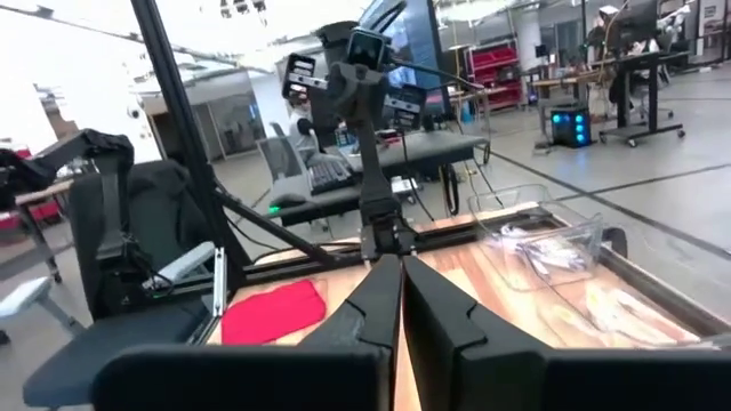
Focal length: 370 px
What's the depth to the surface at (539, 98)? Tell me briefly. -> The surface at (539, 98) sits about 5.73 meters away.
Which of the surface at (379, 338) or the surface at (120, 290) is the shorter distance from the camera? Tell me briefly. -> That would be the surface at (379, 338).
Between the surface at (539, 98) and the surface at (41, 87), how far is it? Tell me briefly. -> I get 6.38 meters.
